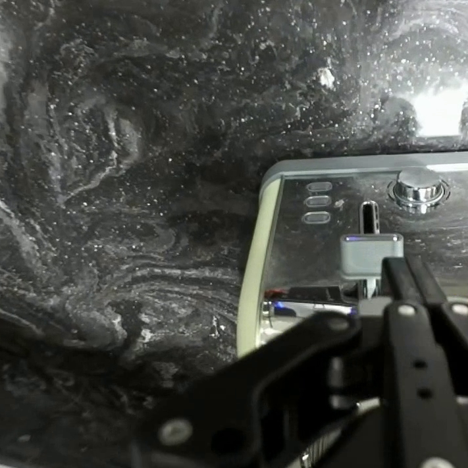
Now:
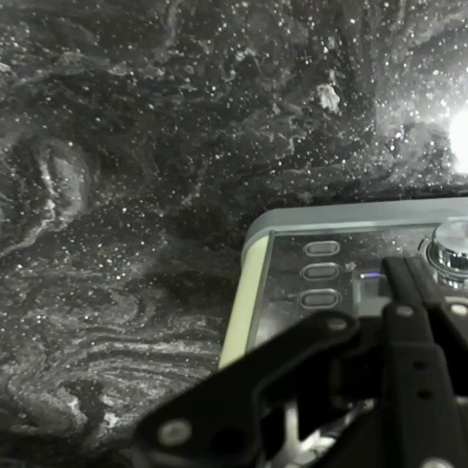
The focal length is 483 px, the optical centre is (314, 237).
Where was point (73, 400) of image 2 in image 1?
[117, 318]
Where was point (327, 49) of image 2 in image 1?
[326, 42]
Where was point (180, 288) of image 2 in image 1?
[208, 223]
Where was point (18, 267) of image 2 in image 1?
[83, 204]
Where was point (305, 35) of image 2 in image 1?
[310, 32]
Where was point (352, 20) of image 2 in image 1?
[344, 22]
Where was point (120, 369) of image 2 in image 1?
[157, 291]
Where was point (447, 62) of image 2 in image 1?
[411, 53]
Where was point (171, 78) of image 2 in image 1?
[211, 60]
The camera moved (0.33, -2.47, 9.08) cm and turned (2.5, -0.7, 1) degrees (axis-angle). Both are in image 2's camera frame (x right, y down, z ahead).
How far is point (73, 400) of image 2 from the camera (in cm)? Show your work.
In image 1: (117, 318)
Lens distortion: small
Corrected for the turn = (117, 318) rotated by (-2.5, 0.7, -1) degrees = (124, 343)
Parallax in y = 343 - 400 = -57 px
Pixels from centre = 343 - 237 = 106 px
Depth = (focal length * move down - pixels from centre * move ahead) / parallax = (483 * (-2.47) - 106 * 9.08) / (-57) = (-1193.01 - 962.48) / (-57) = -2155.49 / (-57) = 37.8 cm
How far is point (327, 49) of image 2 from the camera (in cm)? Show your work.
In image 1: (326, 42)
Lens distortion: small
Corrected for the turn = (326, 42) rotated by (-2.5, 0.7, -1) degrees = (328, 66)
Parallax in y = 66 - 49 = 17 px
Pixels from centre = 66 - 237 = -171 px
Depth = (focal length * move down - pixels from centre * move ahead) / parallax = (483 * (-2.47) - (-171) * 9.08) / 17 = (-1193.01 - (-1552.68)) / 17 = 359.67 / 17 = 21.2 cm
